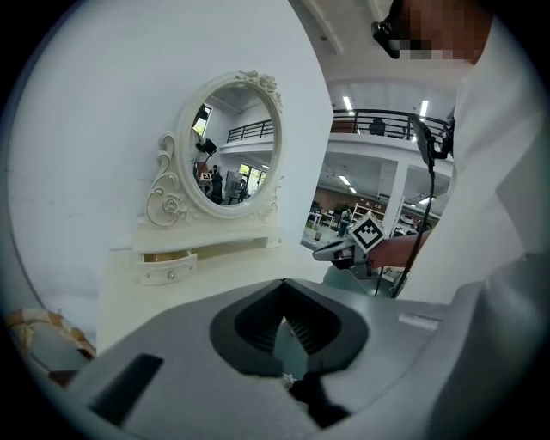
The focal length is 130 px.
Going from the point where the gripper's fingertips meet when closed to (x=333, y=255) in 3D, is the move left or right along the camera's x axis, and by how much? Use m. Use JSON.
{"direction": "right", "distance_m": 0.137}

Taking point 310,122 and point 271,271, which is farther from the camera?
point 310,122

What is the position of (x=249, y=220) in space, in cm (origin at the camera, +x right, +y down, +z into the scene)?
(-14.8, 0.9, 69.1)

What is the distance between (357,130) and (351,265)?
4.262 metres

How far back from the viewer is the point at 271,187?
2.379ft

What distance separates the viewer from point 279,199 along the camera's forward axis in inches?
33.33

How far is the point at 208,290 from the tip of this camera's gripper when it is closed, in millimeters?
335

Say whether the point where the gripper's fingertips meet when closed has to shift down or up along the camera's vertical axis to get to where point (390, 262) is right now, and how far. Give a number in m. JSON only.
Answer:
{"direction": "down", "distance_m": 0.053}

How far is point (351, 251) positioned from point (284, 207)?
0.669 meters

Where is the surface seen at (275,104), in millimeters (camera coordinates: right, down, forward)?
(-8, -593, 543)

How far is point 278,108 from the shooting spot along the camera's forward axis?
1.862 ft

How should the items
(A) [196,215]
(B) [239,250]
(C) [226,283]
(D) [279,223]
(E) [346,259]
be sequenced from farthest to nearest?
(D) [279,223]
(B) [239,250]
(A) [196,215]
(C) [226,283]
(E) [346,259]

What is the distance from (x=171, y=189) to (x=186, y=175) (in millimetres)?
72

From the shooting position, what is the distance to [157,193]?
0.331 metres

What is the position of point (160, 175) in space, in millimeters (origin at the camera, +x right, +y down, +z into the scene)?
(-376, -139, 323)

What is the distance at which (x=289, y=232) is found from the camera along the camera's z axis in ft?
3.619

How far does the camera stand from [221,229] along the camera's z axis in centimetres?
56.2

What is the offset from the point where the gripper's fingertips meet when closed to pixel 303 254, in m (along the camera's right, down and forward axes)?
(0.154, 0.165, 0.648)

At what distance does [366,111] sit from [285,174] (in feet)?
12.762

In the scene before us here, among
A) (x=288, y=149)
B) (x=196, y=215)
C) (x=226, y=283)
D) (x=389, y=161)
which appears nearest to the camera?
(x=226, y=283)

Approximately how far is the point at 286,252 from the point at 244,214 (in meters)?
0.317

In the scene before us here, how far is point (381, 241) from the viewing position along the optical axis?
25.6 centimetres

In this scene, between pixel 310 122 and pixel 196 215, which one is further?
pixel 310 122

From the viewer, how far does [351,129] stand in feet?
9.331

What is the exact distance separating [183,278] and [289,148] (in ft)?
2.743

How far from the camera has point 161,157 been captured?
0.308m
